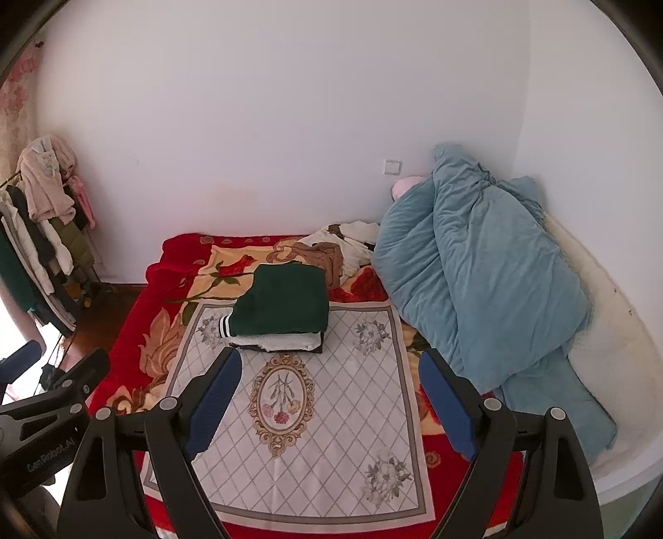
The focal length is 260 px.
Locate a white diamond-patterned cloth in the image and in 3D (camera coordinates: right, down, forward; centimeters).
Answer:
(323, 415), at (-4.0, 48.1, 81.8)

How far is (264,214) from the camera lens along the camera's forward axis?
49.64 inches

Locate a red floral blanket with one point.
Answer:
(133, 332)

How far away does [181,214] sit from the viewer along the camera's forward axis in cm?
121.4

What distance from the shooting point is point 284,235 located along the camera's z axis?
4.524 feet

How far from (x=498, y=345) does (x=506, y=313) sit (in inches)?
4.18

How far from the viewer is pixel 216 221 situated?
1265 millimetres

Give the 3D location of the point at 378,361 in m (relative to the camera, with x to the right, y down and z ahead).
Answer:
(0.175, 0.331, 0.989)

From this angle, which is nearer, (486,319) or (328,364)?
(486,319)

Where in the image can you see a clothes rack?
[37,232]

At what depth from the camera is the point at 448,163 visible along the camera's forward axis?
1026 mm

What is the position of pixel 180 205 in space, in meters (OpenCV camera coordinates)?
(-0.842, -0.400, 1.179)

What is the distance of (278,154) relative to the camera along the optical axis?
1.050 metres

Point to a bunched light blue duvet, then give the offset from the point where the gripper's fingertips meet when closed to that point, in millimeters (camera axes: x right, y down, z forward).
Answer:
(477,282), offset (481, -25, 647)

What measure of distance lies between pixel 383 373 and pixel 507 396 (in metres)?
0.521

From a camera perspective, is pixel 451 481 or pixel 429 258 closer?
pixel 451 481

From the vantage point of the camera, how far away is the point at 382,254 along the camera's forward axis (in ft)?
3.346

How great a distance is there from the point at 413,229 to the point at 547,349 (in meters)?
0.712

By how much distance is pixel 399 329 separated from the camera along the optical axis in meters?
1.102

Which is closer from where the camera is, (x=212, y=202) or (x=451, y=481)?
(x=451, y=481)

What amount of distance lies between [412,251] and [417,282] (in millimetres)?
142
